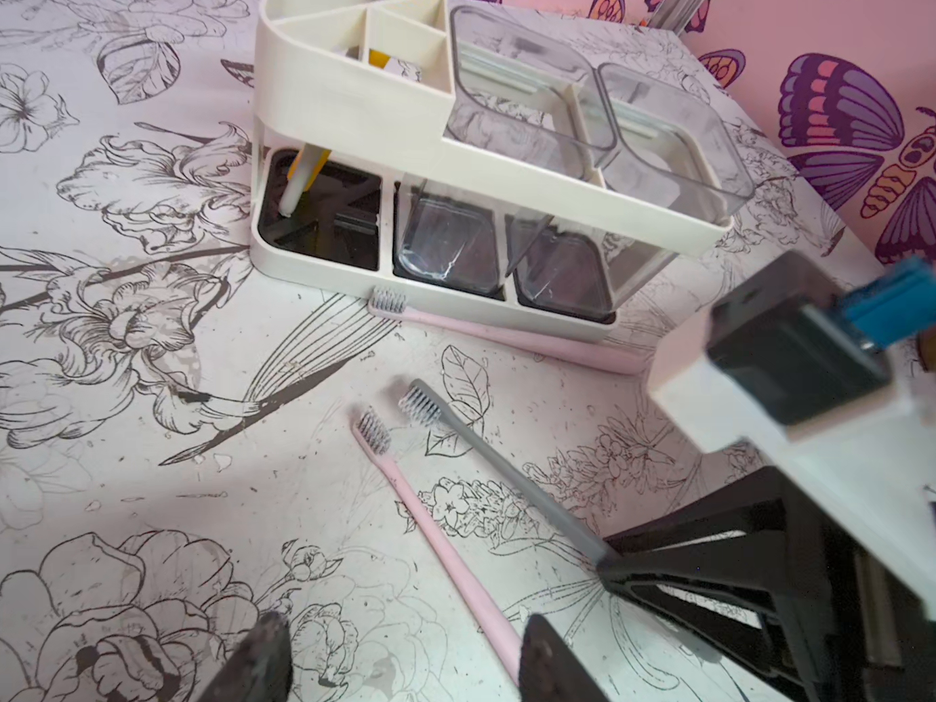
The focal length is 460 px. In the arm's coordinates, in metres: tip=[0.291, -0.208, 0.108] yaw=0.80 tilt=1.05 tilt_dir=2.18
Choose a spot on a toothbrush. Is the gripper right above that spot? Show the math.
Toothbrush: at (368, 427)
Spot straight below the gripper: (331, 657)
Gap right in the image ≈ 0.007 m
Gap up in the image ≈ 0.085 m
Image right, in the arm's axes = (cos(yaw), sin(yaw)) = (cos(0.80), sin(0.80)) = (0.697, 0.717)
Image up, in the arm's axes = (-sin(yaw), cos(yaw)) = (-0.717, 0.697)
Move = gap right × image right + gap up × image up = 0.007 × (0.697, 0.717) + 0.085 × (-0.717, 0.697) = (-0.056, 0.064) m
New position = tip + move = (0.291, -0.208) + (-0.056, 0.064) = (0.235, -0.144) m
Length of the move = √((-0.056)² + 0.064²) = 0.085 m
Lined up (within 0.02 m)? 0.085 ≥ 0.02, so no
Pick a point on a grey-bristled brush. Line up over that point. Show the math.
Grey-bristled brush: at (422, 404)
Spot straight below the gripper: (331, 657)
Gap right in the image ≈ 0.037 m
Gap up in the image ≈ 0.106 m
Image right, in the arm's axes = (cos(yaw), sin(yaw)) = (cos(0.80), sin(0.80)) = (0.697, 0.717)
Image up, in the arm's axes = (-sin(yaw), cos(yaw)) = (-0.717, 0.697)
Move = gap right × image right + gap up × image up = 0.037 × (0.697, 0.717) + 0.106 × (-0.717, 0.697) = (-0.050, 0.100) m
New position = tip + move = (0.291, -0.208) + (-0.050, 0.100) = (0.241, -0.108) m
Length of the move = √((-0.050)² + 0.100²) = 0.112 m
Lined up to begin with (within 0.02 m)? 0.112 ≥ 0.02, so no
